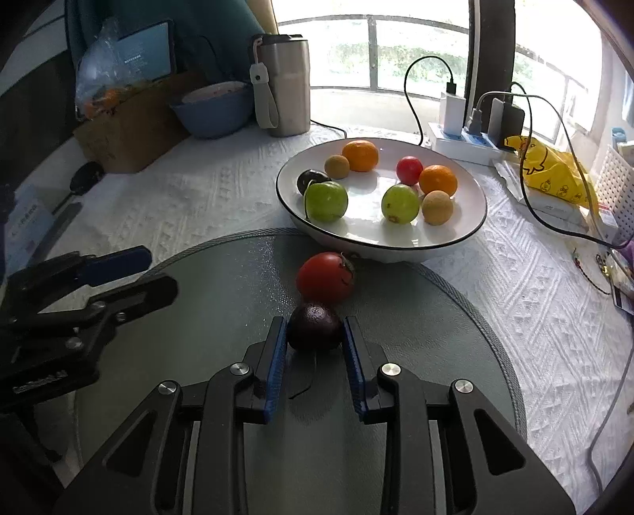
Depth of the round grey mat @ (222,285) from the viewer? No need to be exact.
About 16 centimeters
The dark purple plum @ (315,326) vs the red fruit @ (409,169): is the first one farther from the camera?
No
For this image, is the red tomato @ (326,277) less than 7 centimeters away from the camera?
No
